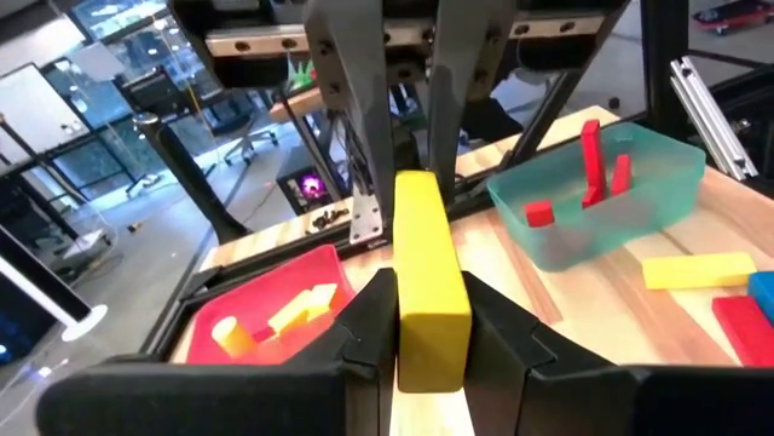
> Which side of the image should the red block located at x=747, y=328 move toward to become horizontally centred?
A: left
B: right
A
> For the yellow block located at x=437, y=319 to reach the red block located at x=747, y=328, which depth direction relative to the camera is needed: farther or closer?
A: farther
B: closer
A
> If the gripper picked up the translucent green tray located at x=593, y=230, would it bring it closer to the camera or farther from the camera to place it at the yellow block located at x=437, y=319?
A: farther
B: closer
B
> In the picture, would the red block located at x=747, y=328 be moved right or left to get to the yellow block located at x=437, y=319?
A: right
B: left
B
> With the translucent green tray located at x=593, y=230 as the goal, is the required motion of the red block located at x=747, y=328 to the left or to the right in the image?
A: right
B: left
B
